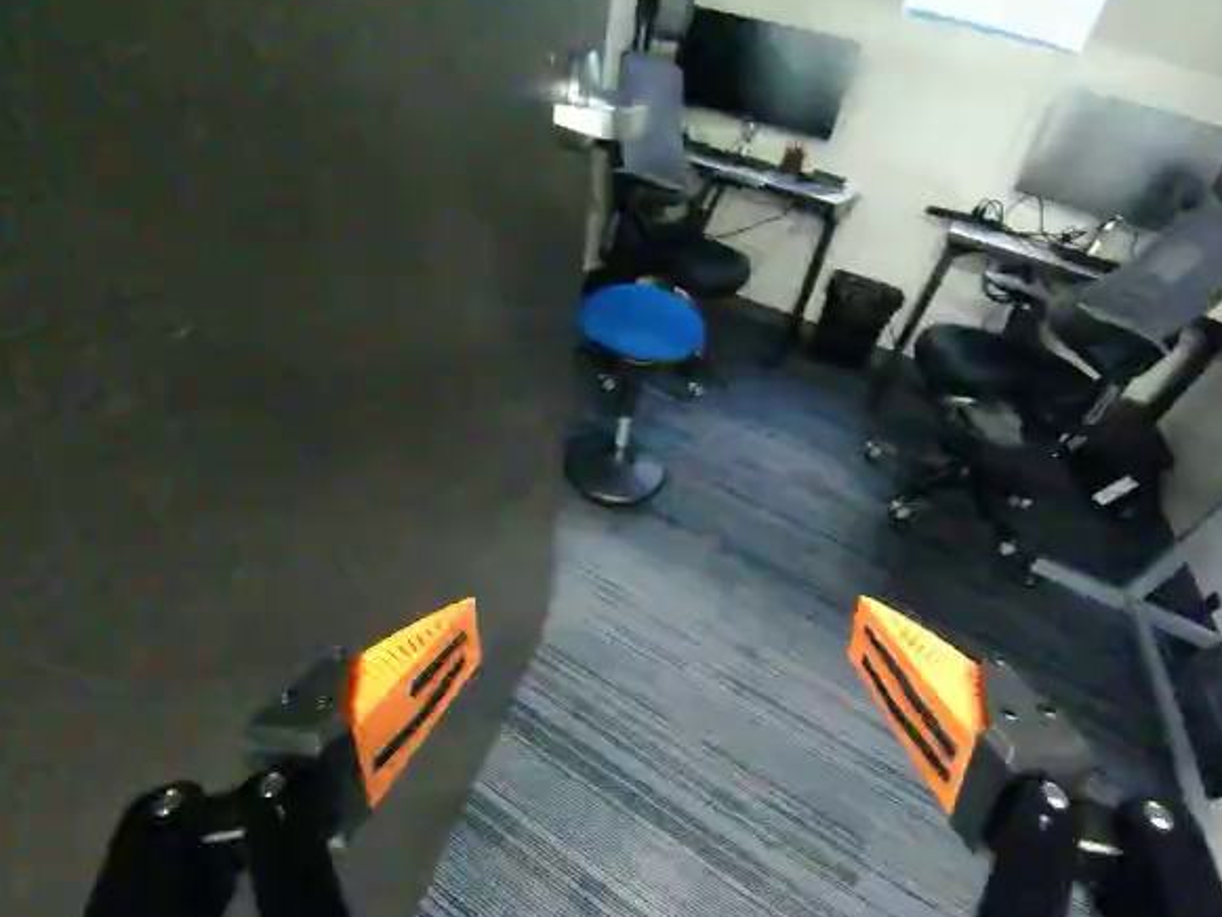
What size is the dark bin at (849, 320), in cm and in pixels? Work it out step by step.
Physical size ≈ 30.5 cm
Opposite edges: (823, 312), (882, 331)
Size in pixels = √((882 − 823)² + (331 − 312)²) = 62 px
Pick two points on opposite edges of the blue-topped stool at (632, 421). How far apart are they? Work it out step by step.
Physical size ≈ 59.9 cm
Opposite edges: (625, 503), (645, 284)
Size in pixels = √((645 − 625)² + (503 − 284)²) = 220 px
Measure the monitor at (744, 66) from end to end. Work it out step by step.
Physical size ≈ 78.8 cm
Opposite edges: (680, 50), (845, 92)
Size in pixels = √((845 − 680)² + (92 − 50)²) = 170 px
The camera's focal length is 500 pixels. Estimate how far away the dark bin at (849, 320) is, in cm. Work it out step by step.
Depth = focal length × physical size / size in pixels = 500 × 30.5 / 62 = 246.0 cm
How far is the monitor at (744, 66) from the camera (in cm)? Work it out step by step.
Depth = focal length × physical size / size in pixels = 500 × 78.8 / 170 = 231.8 cm
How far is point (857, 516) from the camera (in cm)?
172.0
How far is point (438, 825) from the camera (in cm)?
77.1
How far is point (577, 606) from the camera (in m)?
1.24
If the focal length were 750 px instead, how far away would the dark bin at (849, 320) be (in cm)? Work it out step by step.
Depth = focal length × physical size / size in pixels = 750 × 30.5 / 62 = 369.0 cm
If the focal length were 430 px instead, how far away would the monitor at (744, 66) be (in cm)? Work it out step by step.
Depth = focal length × physical size / size in pixels = 430 × 78.8 / 170 = 199.3 cm
